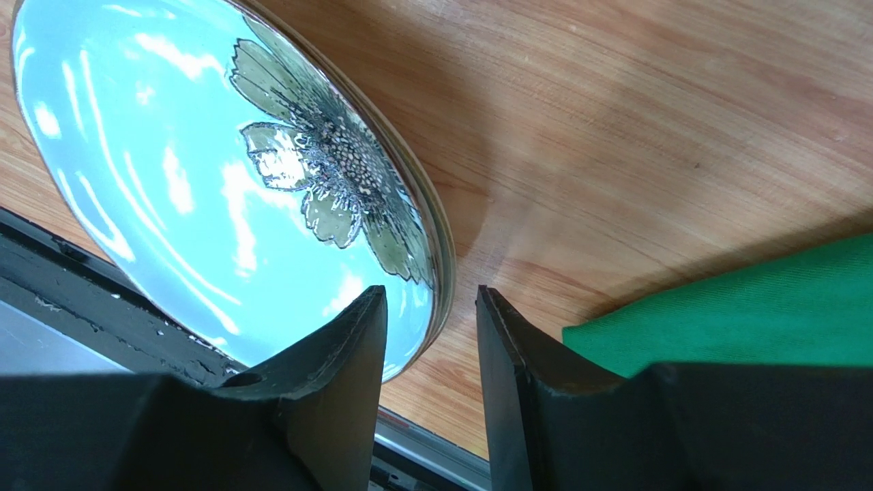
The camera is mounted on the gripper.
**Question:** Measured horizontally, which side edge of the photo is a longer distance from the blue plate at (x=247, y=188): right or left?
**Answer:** Right

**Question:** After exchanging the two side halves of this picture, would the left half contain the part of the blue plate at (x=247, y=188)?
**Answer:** No

